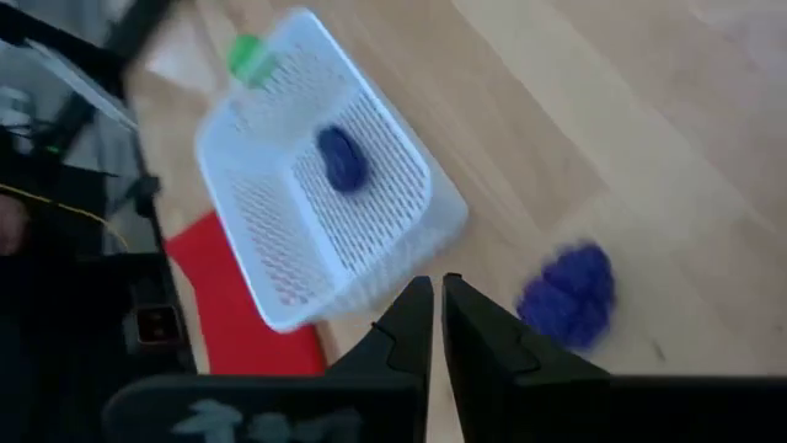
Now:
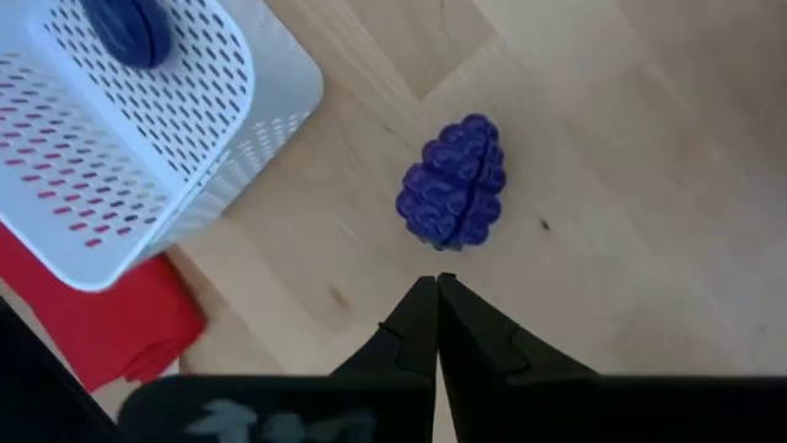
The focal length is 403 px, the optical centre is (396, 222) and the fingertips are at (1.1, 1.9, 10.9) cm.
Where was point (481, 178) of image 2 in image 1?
[592, 292]
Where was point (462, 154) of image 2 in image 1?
[576, 268]
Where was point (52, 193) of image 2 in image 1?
[270, 265]
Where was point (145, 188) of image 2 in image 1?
[321, 277]
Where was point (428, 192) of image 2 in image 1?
[545, 296]
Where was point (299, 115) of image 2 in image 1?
[446, 233]
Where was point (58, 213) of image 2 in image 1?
[272, 278]
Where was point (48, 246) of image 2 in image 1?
[261, 295]
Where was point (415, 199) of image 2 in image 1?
[532, 301]
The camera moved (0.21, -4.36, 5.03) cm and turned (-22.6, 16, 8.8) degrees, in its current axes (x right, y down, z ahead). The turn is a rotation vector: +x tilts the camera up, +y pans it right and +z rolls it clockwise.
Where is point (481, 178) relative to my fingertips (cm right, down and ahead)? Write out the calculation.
Match in image 1: (592, 292)
Lens distortion: small
Without the rotation = (592, 292) rotated by (22.6, -16, -8.8) degrees = (464, 111)
Disparity in y = 111 - 178 = -67 px
Pixels from centre = 111 - 222 = -111 px
Depth = (focal length * move down - pixels from centre * move ahead) / disparity = (403 * (-4.36) - (-111) * 5.03) / (-67) = (-1757.08 - (-558.33)) / (-67) = -1198.75 / (-67) = 17.9 cm
Right of the camera = (x - centre x) * depth / focal length = (481 - 396) * 17.9 / 403 = 3.8 cm
Down from the camera = (y - centre y) * depth / focal length = (178 - 222) * 17.9 / 403 = -2.0 cm
Offset = (right, down, depth) - fingertips = (3.8, -2.0, 17.9) - (1.1, 1.9, 10.9) = (2.7, -3.9, 7.0) cm
Between the fingers? no
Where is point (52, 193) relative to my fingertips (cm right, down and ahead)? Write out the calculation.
Match in image 1: (270, 265)
Lens distortion: small
Without the rotation = (270, 265) rotated by (22.6, -16, -8.8) degrees = (120, 129)
Disparity in x = 120 - 52 = 68 px
Pixels from centre = 120 - 396 = -276 px
Depth = (focal length * move right - pixels from centre * move ahead) / disparity = (403 * 0.21 - (-276) * 5.03) / 68 = (84.63 - (-1388.28)) / 68 = 1472.91 / 68 = 21.7 cm
Right of the camera: about -18.8 cm
Down from the camera: about -1.5 cm
Offset = (right, down, depth) - fingertips = (-18.8, -1.5, 21.7) - (1.1, 1.9, 10.9) = (-19.9, -3.4, 10.8) cm
Between the fingers? no
